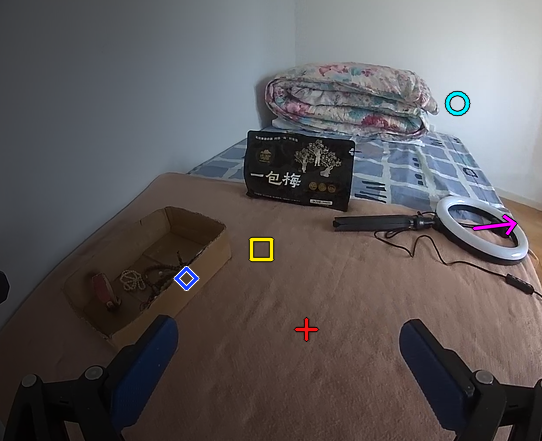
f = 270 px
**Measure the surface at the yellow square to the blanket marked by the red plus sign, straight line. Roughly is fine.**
183 mm

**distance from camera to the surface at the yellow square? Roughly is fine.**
474 mm

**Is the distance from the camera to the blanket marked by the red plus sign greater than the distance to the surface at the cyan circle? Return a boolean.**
false

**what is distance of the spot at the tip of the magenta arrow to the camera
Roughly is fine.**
459 mm

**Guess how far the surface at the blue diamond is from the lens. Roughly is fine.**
352 mm

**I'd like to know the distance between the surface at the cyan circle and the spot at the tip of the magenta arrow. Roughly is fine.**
1091 mm

